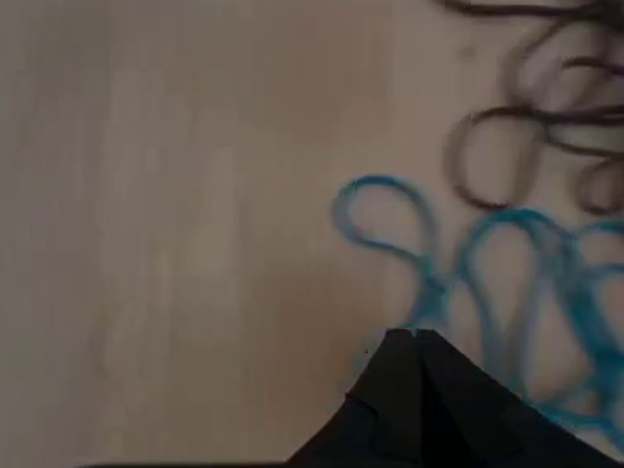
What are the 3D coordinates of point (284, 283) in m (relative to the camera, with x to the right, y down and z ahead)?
(-0.008, 0.015, 0.158)

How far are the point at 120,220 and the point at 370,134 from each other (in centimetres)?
8.0

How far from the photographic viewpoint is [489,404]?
0.225 ft

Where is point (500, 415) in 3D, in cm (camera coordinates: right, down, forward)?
(2.5, 2.4, 6.5)

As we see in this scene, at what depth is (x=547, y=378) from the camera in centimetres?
15.0

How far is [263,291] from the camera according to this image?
0.16 metres

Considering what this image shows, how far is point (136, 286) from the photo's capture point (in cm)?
16.0

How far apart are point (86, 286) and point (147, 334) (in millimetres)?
23

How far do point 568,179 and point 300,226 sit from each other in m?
0.09

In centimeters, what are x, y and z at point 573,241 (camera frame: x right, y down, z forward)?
(8.2, 0.2, 15.5)

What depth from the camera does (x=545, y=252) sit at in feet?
0.51

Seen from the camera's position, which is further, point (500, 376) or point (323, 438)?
point (500, 376)

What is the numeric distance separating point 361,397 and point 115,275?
0.11 meters

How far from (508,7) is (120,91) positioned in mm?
125

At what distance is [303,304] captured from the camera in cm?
15.7

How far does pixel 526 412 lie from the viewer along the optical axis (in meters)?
0.07

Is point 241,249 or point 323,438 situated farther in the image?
point 241,249

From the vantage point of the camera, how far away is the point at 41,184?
0.542 ft

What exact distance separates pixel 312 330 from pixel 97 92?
97 millimetres

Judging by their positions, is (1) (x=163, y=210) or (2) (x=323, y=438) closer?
(2) (x=323, y=438)

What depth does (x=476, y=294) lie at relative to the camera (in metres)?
0.15
